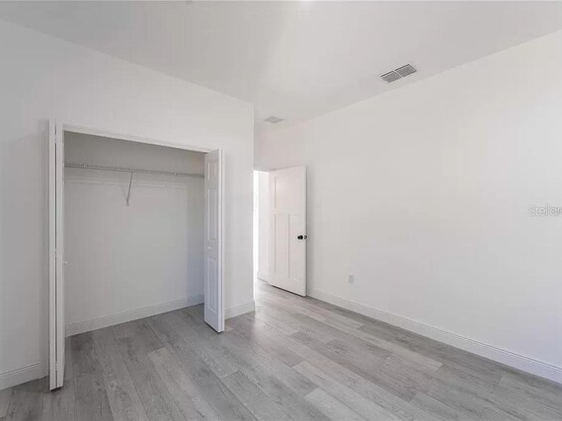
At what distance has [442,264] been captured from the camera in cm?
291

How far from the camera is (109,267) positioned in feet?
10.1

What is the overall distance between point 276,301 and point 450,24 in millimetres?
3805

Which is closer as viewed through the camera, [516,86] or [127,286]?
[516,86]

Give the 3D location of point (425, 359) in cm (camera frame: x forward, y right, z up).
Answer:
(255, 138, -144)

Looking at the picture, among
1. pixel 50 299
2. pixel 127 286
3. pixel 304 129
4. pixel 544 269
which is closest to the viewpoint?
pixel 50 299

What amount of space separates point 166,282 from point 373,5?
12.3ft

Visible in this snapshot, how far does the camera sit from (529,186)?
7.87ft

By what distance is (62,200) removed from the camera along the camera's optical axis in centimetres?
201

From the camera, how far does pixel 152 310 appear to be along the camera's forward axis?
3.39m

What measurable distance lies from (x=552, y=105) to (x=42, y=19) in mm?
4287

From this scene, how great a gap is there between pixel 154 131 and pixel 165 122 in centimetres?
17

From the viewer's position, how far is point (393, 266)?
3.30 m

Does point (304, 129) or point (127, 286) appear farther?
point (304, 129)

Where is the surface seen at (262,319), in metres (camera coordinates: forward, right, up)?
(3.36, -0.25, -1.43)

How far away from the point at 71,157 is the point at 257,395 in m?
3.11

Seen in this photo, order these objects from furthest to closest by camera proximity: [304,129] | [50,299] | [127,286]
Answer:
[304,129], [127,286], [50,299]

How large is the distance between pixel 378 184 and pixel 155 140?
277 cm

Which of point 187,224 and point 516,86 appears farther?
point 187,224

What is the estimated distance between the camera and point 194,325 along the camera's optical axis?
123 inches

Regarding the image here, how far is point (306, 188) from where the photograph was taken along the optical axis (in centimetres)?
433

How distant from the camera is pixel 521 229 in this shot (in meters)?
2.44

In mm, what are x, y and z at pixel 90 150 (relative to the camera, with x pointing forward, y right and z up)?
(2958, -2253, 710)
